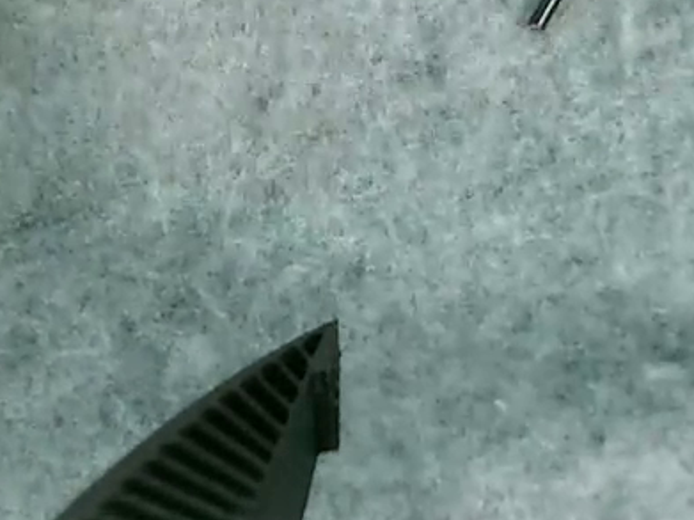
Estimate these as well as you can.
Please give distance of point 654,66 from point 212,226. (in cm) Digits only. 8.9
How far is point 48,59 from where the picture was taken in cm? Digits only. 17.4
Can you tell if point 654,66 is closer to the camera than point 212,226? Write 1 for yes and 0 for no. 1
